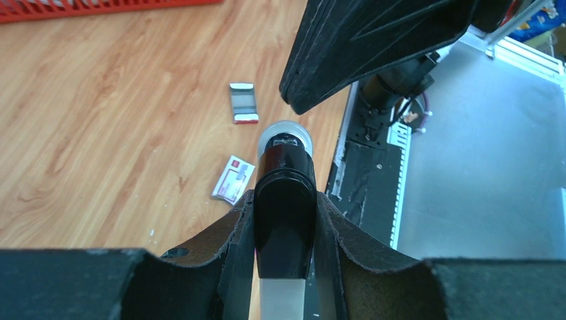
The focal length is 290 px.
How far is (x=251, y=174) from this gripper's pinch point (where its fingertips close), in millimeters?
277

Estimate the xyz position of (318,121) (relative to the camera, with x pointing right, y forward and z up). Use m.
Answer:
(0.051, 0.492, 0.070)

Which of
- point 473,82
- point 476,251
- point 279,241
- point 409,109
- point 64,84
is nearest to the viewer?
point 279,241

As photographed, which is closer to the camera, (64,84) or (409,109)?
(64,84)

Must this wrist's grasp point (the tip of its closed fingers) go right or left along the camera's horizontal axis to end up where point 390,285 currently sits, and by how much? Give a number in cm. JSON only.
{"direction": "right", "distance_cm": 1.8}

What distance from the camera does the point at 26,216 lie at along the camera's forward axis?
348 mm

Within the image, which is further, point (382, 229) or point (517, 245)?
point (517, 245)

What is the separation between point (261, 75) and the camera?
1.636ft

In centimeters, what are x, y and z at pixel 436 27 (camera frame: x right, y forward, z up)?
(6.3, 12.1, 5.7)

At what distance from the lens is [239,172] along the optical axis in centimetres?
41.9

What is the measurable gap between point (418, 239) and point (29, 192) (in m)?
0.547

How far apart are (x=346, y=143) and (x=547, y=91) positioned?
55.4 cm

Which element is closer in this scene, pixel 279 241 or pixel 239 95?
pixel 279 241

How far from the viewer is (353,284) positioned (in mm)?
65

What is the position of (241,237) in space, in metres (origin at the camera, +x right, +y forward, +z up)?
(-0.015, 0.091, -0.024)

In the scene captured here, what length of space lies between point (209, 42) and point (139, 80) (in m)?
0.136

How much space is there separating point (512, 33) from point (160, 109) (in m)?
1.529

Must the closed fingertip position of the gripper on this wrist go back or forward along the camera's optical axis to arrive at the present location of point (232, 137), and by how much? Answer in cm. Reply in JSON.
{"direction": "forward", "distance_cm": 29.8}

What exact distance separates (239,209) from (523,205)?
0.625 meters

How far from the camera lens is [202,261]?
0.064 metres

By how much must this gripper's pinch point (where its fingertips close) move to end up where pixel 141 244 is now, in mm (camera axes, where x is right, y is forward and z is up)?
(-186, 218, -87)

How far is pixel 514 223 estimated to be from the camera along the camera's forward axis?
20.26 inches

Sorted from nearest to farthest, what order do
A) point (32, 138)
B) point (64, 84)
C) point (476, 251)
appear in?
point (32, 138) < point (64, 84) < point (476, 251)

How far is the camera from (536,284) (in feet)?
0.107

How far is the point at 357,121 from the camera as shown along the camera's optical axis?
50.2 centimetres

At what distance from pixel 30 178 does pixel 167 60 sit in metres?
0.250

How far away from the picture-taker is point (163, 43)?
476mm
